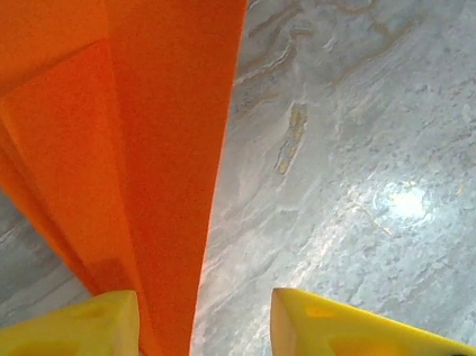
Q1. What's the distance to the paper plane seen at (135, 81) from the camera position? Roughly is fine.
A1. It's roughly 0.12 m from the lens.

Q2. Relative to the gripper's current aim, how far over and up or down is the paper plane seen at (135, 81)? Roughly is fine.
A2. Needs 0.02 m left and 0.04 m up to point at the paper plane seen at (135, 81).

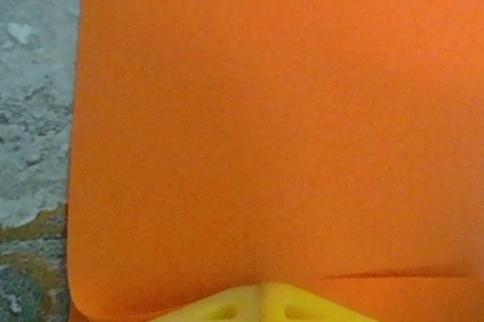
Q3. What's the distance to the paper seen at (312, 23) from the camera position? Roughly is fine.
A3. It's roughly 0.09 m from the lens.

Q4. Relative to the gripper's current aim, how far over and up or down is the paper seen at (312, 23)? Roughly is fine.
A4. Needs 0.01 m right and 0.05 m up to point at the paper seen at (312, 23).

